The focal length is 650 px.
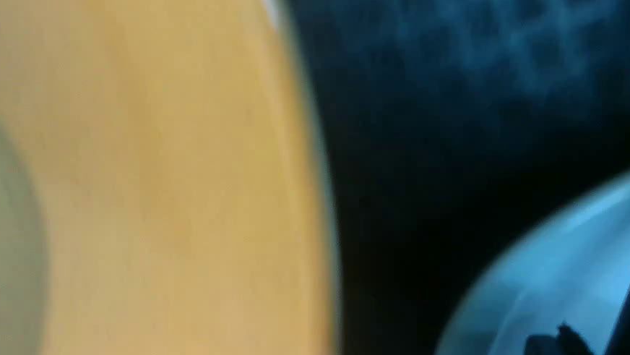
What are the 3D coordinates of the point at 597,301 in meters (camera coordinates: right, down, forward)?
(0.060, 0.026, 0.133)

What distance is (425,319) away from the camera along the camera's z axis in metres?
0.150

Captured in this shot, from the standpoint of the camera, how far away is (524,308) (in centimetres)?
13.3

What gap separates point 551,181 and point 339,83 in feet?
0.170

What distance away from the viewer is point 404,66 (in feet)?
0.473

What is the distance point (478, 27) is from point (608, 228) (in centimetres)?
5.1

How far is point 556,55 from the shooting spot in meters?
0.139

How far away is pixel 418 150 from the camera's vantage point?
146 mm

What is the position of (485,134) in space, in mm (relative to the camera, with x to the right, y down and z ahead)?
(38, -10, 143)

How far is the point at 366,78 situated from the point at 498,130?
3.1 centimetres

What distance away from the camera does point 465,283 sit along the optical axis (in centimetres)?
14.7

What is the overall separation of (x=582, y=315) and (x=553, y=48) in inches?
2.28

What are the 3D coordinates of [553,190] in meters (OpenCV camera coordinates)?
(0.053, 0.003, 0.142)

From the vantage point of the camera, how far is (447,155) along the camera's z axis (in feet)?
0.475

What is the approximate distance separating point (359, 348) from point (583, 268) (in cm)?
5.5

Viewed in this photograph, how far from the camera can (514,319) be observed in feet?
0.436

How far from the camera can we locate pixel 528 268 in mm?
130

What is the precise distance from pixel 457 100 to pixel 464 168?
1.5 centimetres
